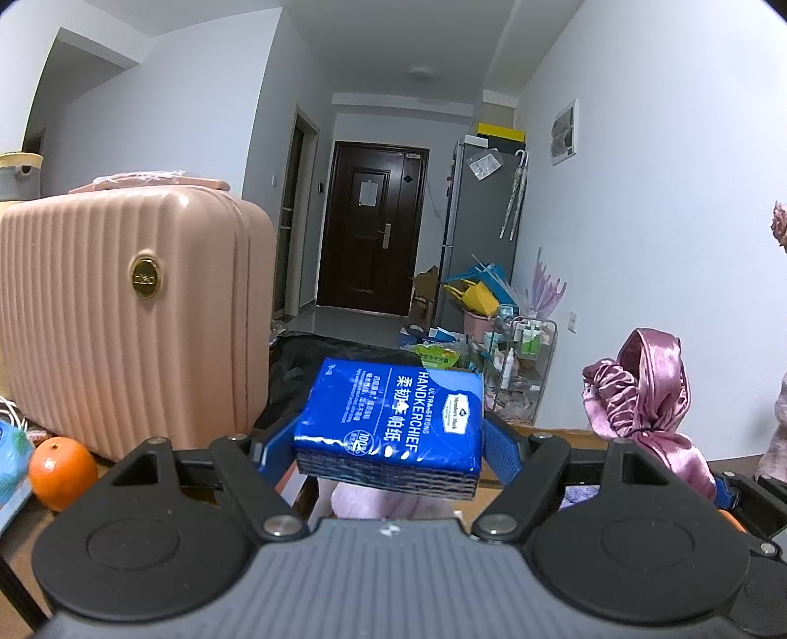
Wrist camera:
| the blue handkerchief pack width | 6.7 centimetres |
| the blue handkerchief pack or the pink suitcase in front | The blue handkerchief pack |
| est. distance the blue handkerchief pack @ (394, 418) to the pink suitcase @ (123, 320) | 20.0 centimetres |
